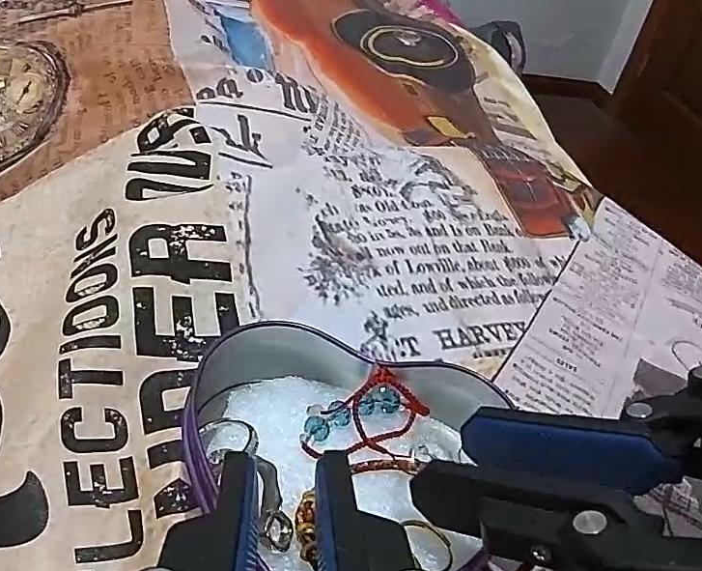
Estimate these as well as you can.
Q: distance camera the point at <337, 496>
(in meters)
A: 0.103 meters
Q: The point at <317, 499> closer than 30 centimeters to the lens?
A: yes
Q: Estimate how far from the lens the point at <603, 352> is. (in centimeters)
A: 25.1 centimeters
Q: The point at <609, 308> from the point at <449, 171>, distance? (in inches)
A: 4.6 inches
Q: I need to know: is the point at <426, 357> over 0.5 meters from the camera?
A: no
